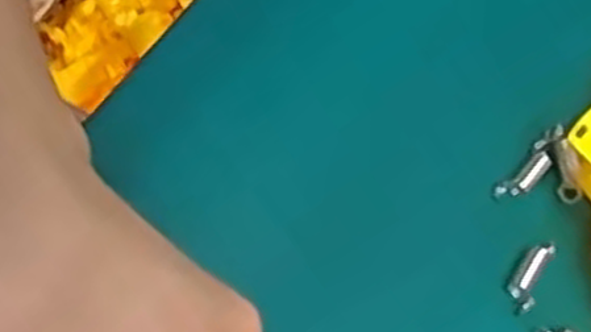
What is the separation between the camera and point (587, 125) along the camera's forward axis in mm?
304

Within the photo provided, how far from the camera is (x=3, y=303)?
0.220 metres

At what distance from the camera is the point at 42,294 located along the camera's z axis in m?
0.218

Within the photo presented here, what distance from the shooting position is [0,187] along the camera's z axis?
0.764ft

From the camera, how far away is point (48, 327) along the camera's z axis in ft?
0.704
